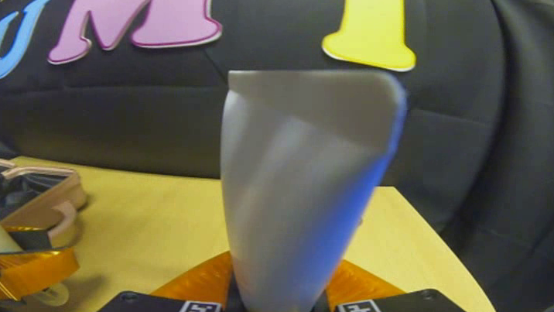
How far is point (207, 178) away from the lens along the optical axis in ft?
1.47

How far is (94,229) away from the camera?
0.23m

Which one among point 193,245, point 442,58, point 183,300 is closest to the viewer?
point 183,300

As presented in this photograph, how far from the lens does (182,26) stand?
0.29 meters

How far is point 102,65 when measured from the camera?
1.005ft

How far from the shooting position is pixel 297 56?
1.074 ft

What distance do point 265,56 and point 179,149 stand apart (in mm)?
244

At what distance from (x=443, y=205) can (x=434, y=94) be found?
1.148 ft

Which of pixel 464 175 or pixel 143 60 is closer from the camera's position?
pixel 143 60

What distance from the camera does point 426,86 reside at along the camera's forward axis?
0.34m

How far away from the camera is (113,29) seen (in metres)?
0.27

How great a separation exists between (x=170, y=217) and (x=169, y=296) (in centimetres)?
25.1

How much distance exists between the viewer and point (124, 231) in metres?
0.25

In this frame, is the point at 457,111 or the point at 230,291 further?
the point at 457,111

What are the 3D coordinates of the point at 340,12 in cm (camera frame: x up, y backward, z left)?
(26.0, -28.5, -9.8)

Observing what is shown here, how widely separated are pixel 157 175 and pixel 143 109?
0.16m

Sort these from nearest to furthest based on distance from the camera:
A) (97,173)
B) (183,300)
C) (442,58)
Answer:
1. (183,300)
2. (442,58)
3. (97,173)

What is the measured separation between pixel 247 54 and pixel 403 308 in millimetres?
371

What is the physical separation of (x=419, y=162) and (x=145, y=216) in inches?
20.38

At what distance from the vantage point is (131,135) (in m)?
0.39

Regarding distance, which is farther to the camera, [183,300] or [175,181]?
[175,181]

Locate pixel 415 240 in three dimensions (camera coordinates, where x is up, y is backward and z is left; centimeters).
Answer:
(-13.3, -27.0, -20.0)

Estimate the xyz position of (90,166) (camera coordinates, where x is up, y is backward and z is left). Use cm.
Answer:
(-1.9, -43.6, 46.3)
